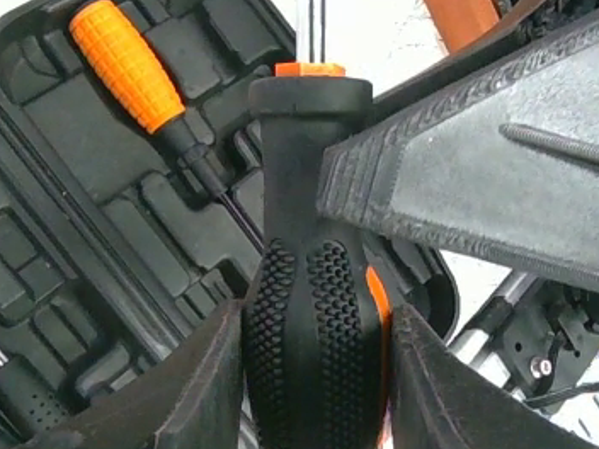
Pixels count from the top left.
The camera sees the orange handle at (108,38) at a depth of 11.6 inches.
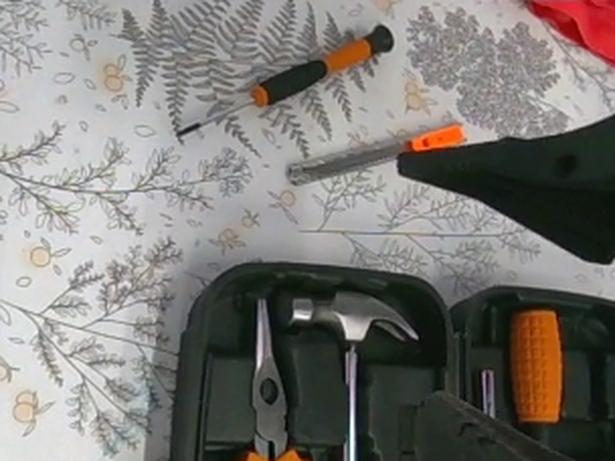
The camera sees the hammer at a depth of 15.3 inches.
